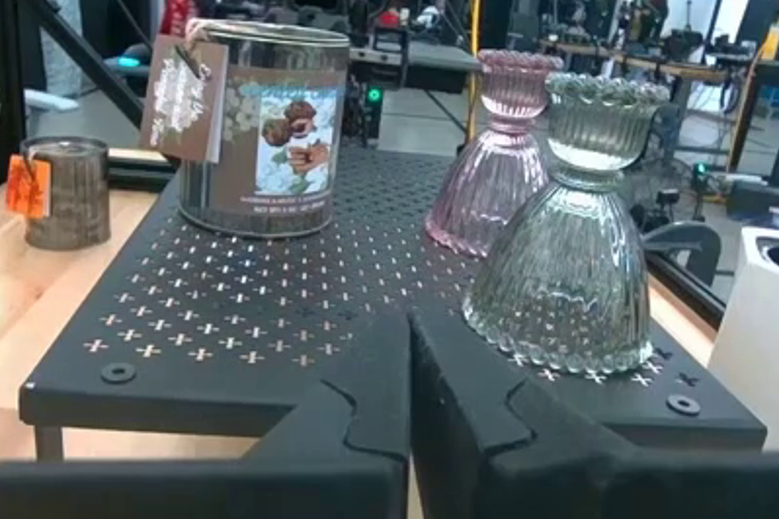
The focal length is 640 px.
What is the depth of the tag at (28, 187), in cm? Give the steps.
Physical size ≈ 4.4 cm
Opposite edges: (28, 168), (28, 217)
Size in the image = 217 - 168 = 49 px
Depth = focal length · physical size / size in the image = 640 · 4.4 / 49 = 57.5 cm
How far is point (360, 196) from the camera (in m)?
0.37
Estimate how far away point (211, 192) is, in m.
0.28
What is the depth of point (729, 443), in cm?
19.2
